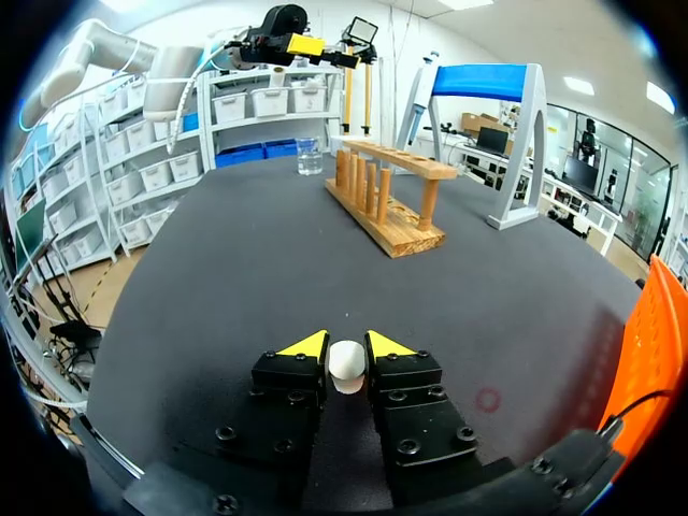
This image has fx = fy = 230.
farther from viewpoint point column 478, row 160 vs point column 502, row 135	Point column 478, row 160.
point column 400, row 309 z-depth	16.1 cm.
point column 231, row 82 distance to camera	132.6 cm.
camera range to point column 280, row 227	27.0 cm.
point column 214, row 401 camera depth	9.3 cm.
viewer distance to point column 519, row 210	31.4 cm.
